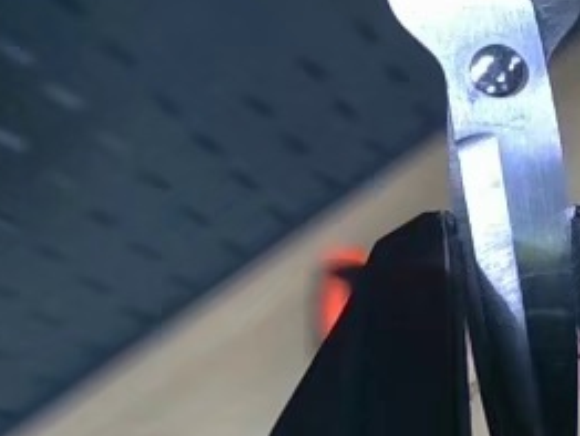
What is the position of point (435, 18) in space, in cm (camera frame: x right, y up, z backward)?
(1.7, 2.3, -9.8)

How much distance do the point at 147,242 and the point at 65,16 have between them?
4.23 inches

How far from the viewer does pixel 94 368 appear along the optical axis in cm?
40.5

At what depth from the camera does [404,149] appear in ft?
1.190

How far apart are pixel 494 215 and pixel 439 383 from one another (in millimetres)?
31

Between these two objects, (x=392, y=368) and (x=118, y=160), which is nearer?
(x=392, y=368)

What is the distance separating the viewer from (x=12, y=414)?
0.412 m

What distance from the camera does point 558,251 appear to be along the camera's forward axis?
0.091 m

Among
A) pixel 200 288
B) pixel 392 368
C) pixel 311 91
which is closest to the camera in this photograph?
pixel 392 368

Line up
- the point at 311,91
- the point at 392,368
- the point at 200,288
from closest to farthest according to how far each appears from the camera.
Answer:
the point at 392,368 < the point at 311,91 < the point at 200,288

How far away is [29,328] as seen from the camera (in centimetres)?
38.1

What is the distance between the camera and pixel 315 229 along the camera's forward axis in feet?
1.252

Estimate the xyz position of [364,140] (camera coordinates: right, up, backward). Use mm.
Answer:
(30, 32, -355)

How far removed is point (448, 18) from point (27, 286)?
296 mm

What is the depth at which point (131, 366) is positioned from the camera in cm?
40.8

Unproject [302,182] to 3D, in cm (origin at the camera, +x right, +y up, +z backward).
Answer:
(0.6, 1.5, -36.3)

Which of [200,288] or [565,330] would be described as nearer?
[565,330]

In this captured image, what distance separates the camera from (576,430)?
0.294 feet

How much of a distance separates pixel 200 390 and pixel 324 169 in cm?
10.3

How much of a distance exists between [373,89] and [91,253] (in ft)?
0.416

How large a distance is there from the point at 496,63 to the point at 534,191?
0.050 ft

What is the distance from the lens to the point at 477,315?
93 mm
